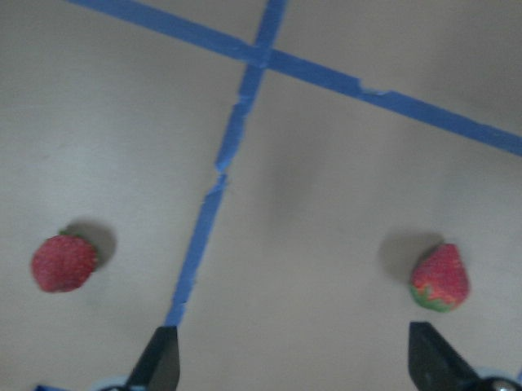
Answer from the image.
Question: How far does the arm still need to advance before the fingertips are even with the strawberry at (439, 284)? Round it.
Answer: About 2 inches.

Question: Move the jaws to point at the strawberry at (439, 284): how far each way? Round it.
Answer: Right 3 inches, up 0 inches.

